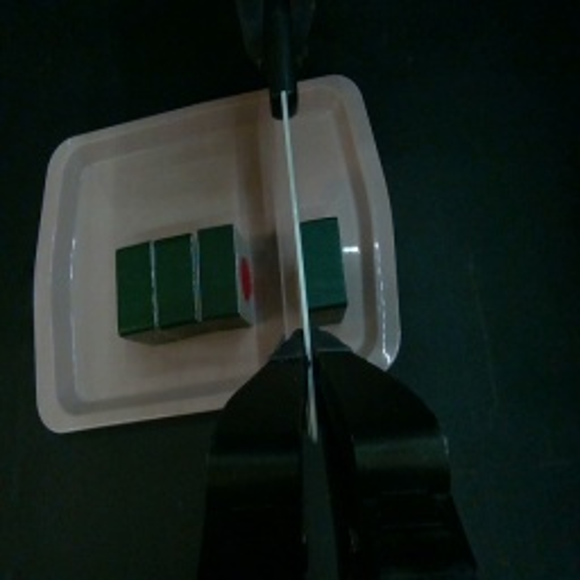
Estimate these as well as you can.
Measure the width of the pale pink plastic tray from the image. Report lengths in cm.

13.8 cm

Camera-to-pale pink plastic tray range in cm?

21.4 cm

